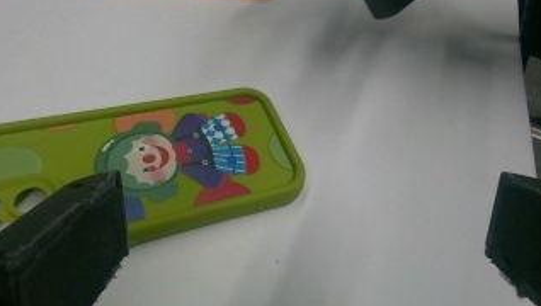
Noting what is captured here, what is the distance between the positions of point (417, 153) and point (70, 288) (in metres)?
0.204

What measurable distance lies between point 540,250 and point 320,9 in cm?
27.7

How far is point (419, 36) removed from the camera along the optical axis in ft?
1.011

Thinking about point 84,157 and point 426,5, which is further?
point 426,5

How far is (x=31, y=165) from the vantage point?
169 millimetres

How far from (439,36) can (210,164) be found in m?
0.242

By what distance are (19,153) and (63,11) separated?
0.450 ft

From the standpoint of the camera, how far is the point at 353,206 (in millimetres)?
194

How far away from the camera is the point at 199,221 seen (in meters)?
0.169

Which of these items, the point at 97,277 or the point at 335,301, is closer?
the point at 97,277

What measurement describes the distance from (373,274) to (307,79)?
0.137 meters

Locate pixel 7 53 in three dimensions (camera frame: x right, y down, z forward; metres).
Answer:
(-0.161, -0.061, 0.227)

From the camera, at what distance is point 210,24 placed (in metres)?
0.275

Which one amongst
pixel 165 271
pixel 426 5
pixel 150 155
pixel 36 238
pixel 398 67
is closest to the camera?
pixel 36 238

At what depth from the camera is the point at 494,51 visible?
313mm

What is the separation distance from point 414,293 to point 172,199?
120 mm

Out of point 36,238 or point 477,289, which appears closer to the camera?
point 36,238

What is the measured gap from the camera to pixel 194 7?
0.286 m

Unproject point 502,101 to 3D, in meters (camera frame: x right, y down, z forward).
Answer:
(0.172, -0.038, 0.271)

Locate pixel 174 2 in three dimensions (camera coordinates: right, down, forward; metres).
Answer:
(-0.074, -0.116, 0.287)

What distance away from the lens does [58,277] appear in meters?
0.062

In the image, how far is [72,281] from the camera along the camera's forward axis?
0.066m

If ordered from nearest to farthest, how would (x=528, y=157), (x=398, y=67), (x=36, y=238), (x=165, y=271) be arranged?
(x=36, y=238), (x=165, y=271), (x=528, y=157), (x=398, y=67)
